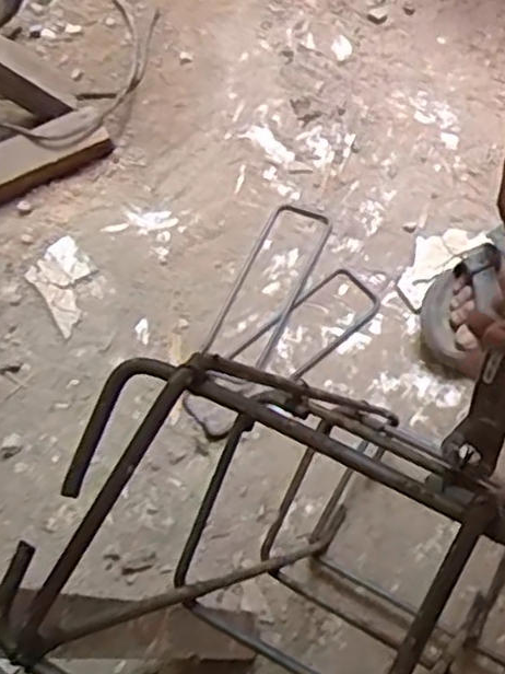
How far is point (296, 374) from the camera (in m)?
0.882
